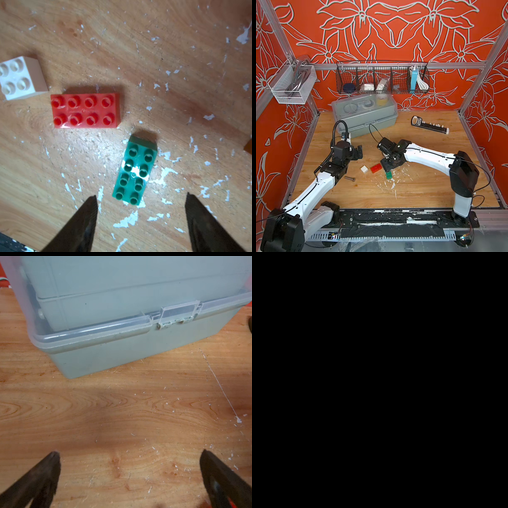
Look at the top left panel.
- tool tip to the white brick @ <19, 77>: 15.2 centimeters
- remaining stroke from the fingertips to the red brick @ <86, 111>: 6.4 centimeters
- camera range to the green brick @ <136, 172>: 14.6 centimeters
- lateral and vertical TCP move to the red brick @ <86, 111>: 5.5 centimeters to the left and 3.6 centimeters up
